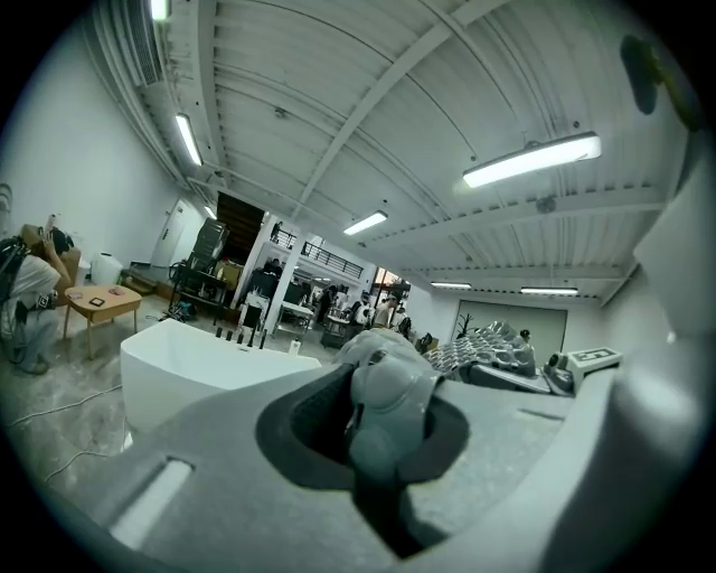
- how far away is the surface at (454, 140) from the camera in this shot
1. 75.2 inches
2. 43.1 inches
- 2
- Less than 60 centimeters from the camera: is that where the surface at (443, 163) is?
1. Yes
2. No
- 2
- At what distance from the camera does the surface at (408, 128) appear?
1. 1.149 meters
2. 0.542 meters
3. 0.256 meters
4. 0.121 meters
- 1
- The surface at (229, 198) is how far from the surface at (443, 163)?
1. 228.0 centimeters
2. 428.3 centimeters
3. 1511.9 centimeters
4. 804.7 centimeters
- 2
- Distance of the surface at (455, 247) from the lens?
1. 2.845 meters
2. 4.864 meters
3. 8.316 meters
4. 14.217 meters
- 1
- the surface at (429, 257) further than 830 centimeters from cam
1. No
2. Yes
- 1
